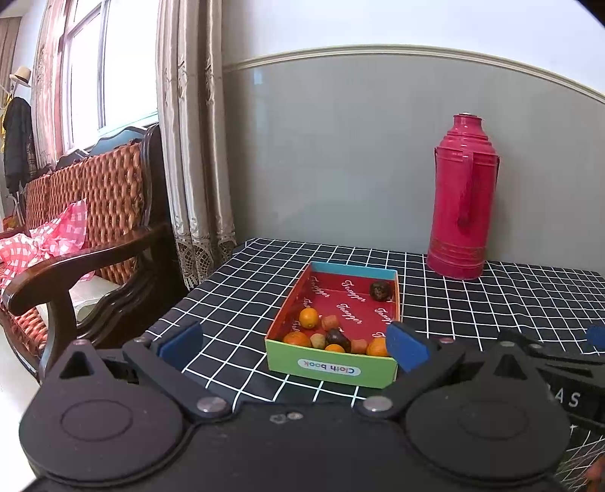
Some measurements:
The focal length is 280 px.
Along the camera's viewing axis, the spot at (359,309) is 492 millimeters out.
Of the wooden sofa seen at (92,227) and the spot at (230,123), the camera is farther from the wooden sofa seen at (92,227).
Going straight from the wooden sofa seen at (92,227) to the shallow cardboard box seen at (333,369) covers 1072 millimeters.
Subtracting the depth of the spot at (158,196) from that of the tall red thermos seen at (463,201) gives -333 millimeters.
